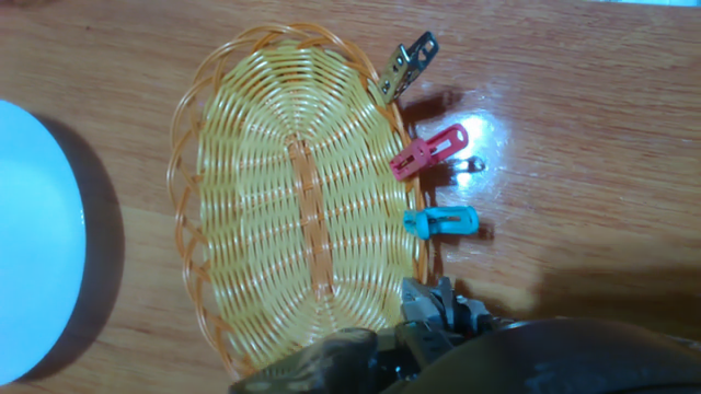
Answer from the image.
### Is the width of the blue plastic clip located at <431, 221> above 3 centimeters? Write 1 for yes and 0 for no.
0

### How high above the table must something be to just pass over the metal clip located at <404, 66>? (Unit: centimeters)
Its top is 8.7 centimeters up.

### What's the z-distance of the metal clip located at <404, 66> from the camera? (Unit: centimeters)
It's 21.8 centimeters away.

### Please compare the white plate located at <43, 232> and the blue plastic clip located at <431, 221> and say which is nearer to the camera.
Pretty sure it's the blue plastic clip.

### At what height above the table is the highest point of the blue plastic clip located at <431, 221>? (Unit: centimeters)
It reaches 7.6 centimeters.

